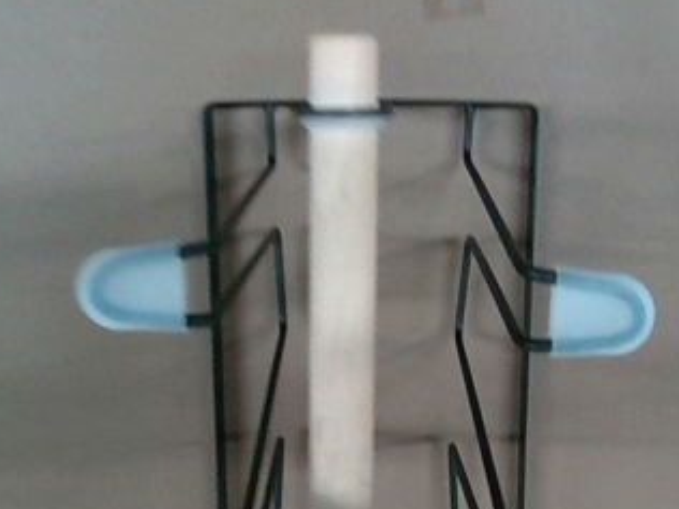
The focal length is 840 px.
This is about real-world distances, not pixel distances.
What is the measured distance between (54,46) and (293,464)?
0.200m

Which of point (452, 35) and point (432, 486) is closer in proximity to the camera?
point (452, 35)

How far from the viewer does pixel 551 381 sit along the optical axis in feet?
1.145

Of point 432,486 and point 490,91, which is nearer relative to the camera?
point 490,91

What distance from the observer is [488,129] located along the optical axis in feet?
1.088

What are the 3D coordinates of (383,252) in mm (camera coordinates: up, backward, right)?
(1, -344, 19)

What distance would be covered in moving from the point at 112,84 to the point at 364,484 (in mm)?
222

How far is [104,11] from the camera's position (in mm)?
335

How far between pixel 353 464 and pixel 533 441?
200 millimetres

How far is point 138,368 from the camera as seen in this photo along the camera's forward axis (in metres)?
0.362

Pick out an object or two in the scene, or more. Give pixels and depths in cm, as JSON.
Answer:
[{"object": "rod", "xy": [340, 379], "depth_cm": 17.1}]

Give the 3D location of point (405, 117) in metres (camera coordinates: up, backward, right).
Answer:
(0.055, -0.333, 0.027)

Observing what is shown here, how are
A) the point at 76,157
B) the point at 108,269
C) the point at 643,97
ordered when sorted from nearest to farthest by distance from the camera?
the point at 108,269 → the point at 643,97 → the point at 76,157

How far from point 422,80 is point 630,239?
0.107 m

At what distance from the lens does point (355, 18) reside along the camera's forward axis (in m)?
0.328

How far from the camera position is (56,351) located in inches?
14.28

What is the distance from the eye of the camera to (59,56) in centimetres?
33.9

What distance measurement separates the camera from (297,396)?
359 mm
